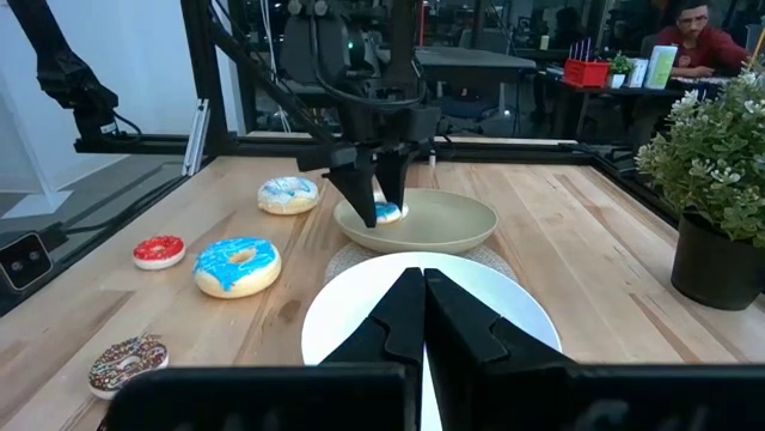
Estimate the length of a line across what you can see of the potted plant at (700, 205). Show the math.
Physical size ≈ 18.9 cm
Edge pixels: (700, 102), (700, 302)
Apparent size = 302 − 102 = 200 px
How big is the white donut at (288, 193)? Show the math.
Physical size ≈ 8.1 cm
Edge pixels: (258, 195), (318, 195)
Apparent size = 318 − 258 = 60 px
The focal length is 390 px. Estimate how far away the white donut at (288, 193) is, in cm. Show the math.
Depth = focal length × physical size / apparent size = 390 × 8.1 / 60 = 52.6 cm
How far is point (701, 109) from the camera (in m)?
0.34
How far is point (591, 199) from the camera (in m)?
0.61
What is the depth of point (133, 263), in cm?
42.0
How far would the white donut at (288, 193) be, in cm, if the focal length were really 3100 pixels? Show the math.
Depth = focal length × physical size / apparent size = 3100 × 8.1 / 60 = 418.5 cm
